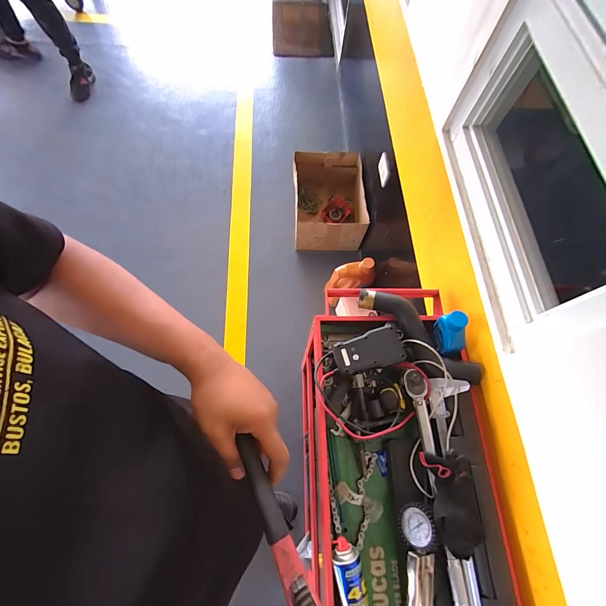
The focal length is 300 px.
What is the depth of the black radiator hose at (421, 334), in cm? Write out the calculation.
Endpoints: (364, 289), (471, 384)
Actual span: about 31.8 cm
Apparent span = sqrt((471 - 364)^2 + (384 - 289)^2) = 143 px
Distance = focal length * actual span / apparent span = 300 * 31.8 / 143 = 66.7 cm
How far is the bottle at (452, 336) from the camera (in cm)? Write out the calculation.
Endpoints: (451, 311), (451, 356)
Actual span: about 9.9 cm
Apparent span = 356 - 311 = 45 px
Distance = focal length * actual span / apparent span = 300 * 9.9 / 45 = 66.0 cm
